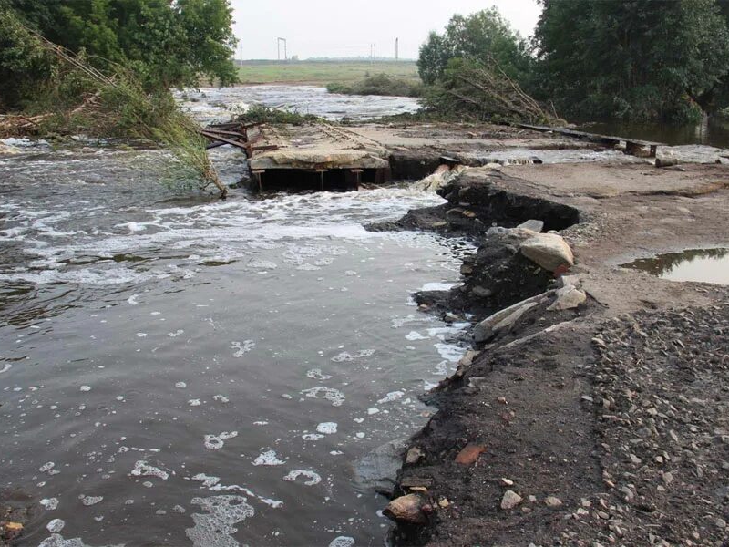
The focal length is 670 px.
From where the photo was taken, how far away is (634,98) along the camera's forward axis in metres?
25.8

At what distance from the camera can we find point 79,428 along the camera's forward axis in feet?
14.4

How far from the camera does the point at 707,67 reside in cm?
2562

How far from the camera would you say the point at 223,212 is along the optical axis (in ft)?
36.6

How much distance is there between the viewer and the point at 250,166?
13.2 meters

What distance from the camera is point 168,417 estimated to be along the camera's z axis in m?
4.53

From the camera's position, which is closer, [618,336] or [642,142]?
[618,336]

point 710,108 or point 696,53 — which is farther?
point 710,108

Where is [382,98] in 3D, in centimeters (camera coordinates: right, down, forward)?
(123, -1215, 4660)

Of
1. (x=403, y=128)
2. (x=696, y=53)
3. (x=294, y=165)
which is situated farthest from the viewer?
(x=696, y=53)

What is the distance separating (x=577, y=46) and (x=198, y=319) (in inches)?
1046

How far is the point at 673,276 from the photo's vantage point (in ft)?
20.1

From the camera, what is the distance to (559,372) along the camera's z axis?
401 cm

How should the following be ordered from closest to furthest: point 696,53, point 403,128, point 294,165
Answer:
point 294,165 → point 403,128 → point 696,53

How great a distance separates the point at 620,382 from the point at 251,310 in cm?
379

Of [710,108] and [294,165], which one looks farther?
[710,108]

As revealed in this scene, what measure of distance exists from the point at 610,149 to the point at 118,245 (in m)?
12.2

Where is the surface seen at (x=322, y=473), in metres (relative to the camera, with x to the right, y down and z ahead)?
(-0.25, 1.16, 3.90)

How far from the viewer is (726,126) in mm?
23944

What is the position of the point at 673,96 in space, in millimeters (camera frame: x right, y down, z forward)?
(12009, -6881, 26034)

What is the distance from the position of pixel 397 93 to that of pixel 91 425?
5091 centimetres

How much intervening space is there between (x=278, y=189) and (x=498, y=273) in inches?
306

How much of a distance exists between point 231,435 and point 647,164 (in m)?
11.2
